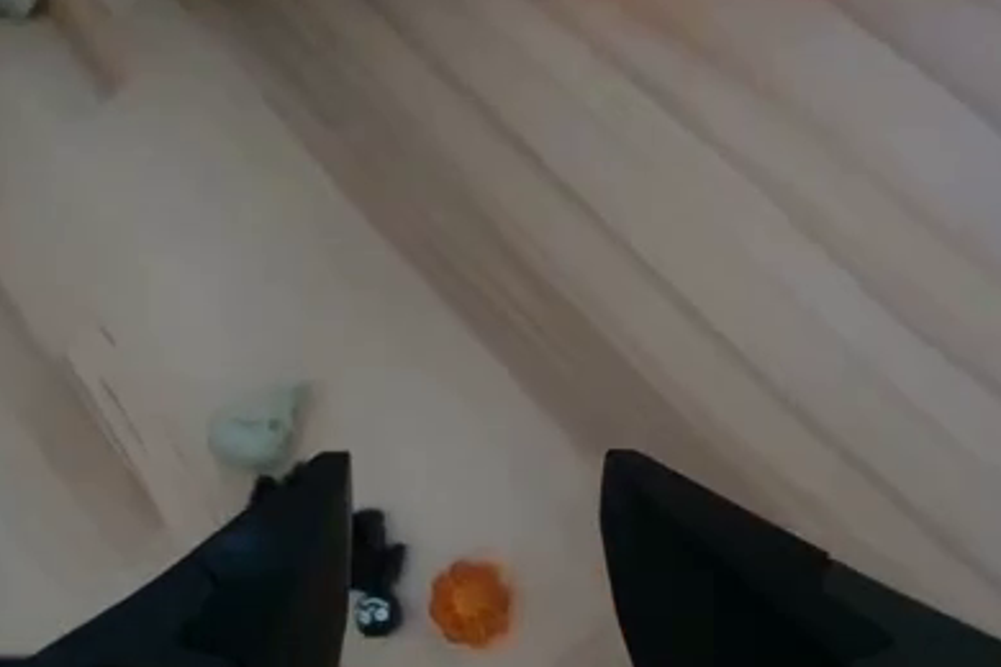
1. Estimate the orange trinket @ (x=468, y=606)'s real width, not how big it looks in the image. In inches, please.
0.9 in
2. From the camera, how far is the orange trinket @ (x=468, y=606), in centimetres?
I'd estimate 22.8 cm.
